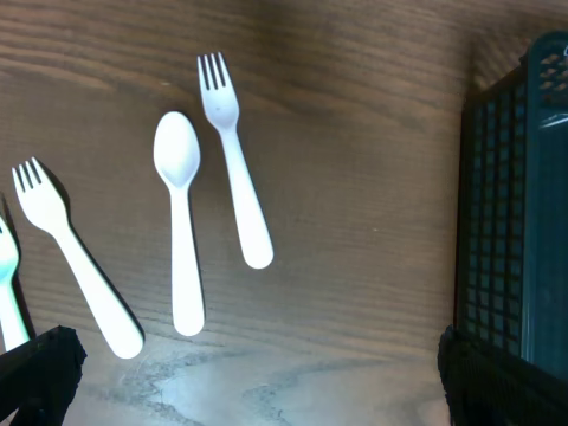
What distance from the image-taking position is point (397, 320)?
30.1 cm

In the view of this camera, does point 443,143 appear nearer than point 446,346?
No

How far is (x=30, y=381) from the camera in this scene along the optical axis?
2.99 inches

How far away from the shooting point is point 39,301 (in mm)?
261

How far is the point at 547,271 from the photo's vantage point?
1.036ft

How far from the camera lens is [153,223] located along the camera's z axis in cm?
27.6

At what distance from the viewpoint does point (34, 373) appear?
7.7cm

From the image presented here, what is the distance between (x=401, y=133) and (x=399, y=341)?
0.16m

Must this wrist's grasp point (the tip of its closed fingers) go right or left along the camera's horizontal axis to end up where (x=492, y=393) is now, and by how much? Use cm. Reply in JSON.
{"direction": "right", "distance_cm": 4.8}

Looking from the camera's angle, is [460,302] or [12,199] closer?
[12,199]

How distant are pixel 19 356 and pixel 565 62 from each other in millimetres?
316

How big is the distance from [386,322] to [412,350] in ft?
0.10

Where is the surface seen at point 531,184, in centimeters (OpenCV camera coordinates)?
(14.2, -1.7, 23.0)

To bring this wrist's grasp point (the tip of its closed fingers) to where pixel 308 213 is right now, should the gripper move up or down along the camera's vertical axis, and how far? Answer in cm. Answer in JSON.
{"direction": "up", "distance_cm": 3.3}

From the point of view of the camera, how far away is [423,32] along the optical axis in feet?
1.04

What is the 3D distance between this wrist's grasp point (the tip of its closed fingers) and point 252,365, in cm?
20.4

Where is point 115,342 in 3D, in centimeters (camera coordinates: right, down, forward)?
(-12.0, 9.3, 26.5)

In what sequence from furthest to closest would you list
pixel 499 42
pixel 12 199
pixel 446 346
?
pixel 499 42 → pixel 12 199 → pixel 446 346

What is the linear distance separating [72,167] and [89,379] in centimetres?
15.3

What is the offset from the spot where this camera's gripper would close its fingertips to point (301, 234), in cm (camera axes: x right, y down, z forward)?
(2.0, -1.7, 19.8)

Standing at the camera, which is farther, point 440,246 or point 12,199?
point 440,246

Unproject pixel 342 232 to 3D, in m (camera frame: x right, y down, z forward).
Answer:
(0.044, 0.015, 0.298)

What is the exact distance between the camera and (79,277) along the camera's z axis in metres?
0.26

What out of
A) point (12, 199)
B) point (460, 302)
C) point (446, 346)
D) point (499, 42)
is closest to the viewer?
point (446, 346)

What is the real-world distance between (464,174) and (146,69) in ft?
0.84

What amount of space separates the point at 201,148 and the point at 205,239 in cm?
6.8

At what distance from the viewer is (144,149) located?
0.28m
